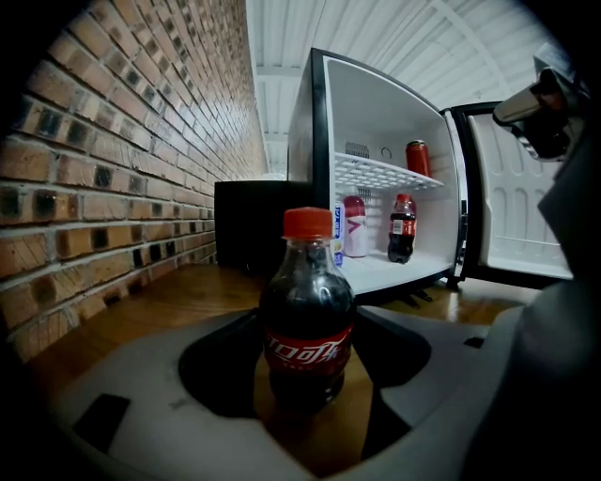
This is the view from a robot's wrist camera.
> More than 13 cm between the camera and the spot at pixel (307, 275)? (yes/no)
No
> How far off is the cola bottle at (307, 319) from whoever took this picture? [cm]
About 7.1 cm.
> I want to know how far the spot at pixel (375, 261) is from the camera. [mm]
It's about 314 mm away.
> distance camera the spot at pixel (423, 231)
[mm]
It's roughly 347 mm from the lens.
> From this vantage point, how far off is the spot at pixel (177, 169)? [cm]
35.9 cm, roughly.
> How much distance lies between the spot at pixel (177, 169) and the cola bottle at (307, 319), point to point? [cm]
Around 58.7 cm.
